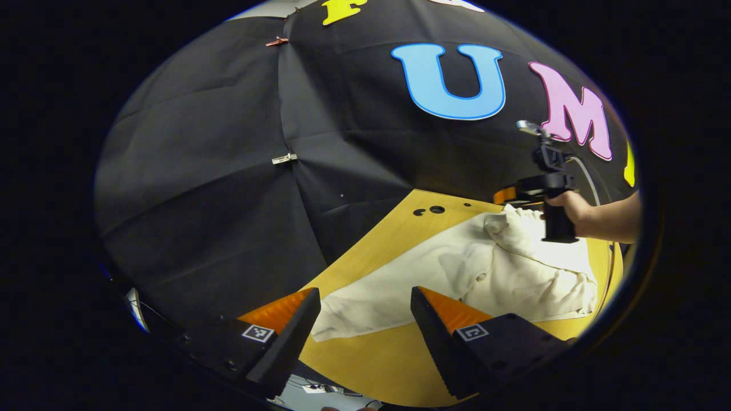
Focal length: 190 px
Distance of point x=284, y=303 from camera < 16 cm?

yes

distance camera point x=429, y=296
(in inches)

4.6 in

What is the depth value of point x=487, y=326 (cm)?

6.0 cm

